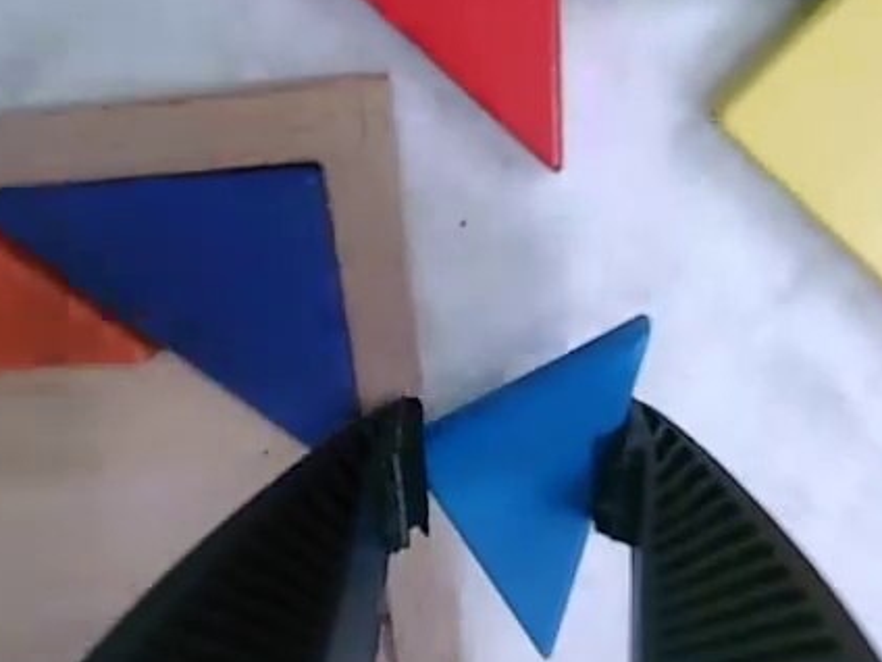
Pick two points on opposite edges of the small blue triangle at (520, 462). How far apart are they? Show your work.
Physical span ~ 2.4 cm
Opposite edges: (425, 432), (593, 486)
Span in pixels = sqrt((593 - 425)**2 + (486 - 432)**2) = 176 px
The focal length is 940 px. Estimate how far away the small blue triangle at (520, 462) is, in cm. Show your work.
Distance = focal length * physical span / span in pixels = 940 * 2.4 / 176 = 12.8 cm
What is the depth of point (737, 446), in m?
0.143
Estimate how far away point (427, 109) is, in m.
0.125
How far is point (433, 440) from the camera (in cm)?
12.4
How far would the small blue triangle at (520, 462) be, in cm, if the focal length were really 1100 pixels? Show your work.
Distance = focal length * physical span / span in pixels = 1100 * 2.4 / 176 = 15.0 cm
